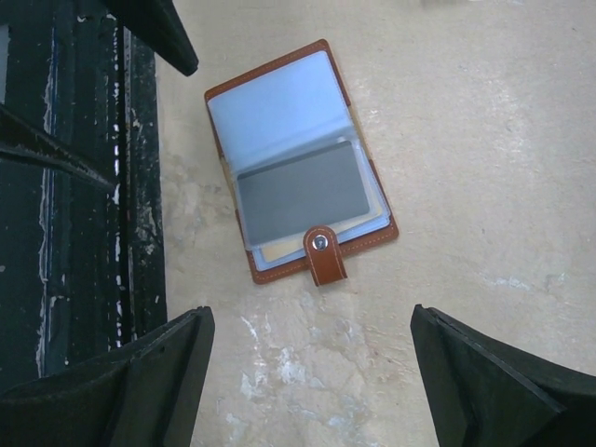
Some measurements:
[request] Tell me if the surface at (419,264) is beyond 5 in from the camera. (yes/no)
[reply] yes
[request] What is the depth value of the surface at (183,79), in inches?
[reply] Roughly 13.3 in from the viewpoint.
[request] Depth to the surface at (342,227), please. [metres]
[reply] Close to 0.268 m.
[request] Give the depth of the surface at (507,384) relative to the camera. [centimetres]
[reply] The surface at (507,384) sits about 7.3 cm away.
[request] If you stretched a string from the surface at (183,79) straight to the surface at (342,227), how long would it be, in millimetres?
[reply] 187 mm or so.
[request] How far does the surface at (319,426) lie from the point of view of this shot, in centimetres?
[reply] The surface at (319,426) sits about 25.2 cm away.
